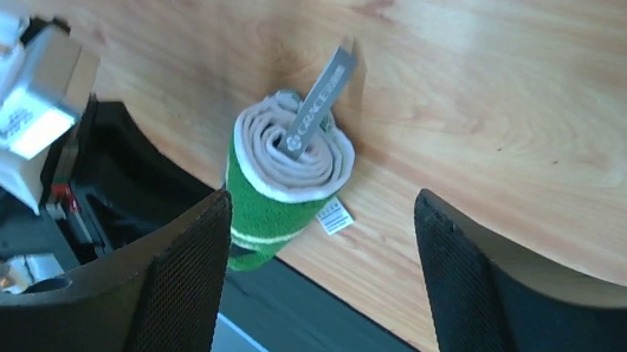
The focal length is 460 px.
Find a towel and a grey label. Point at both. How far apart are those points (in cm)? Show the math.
Towel: at (278, 193), depth ≈ 21.9 cm
Grey label: at (336, 75), depth ≈ 22.0 cm
Offset across the image ≈ 6.3 cm
Depth offset = 22.0 - 21.9 = 0.1 cm
Distance = sqrt(offset across the image^2 + depth offset^2) = sqrt(6.3^2 + 0.1^2) = 6.3 cm
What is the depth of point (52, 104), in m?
0.172
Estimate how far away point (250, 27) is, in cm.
26.0
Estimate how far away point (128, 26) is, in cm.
33.5
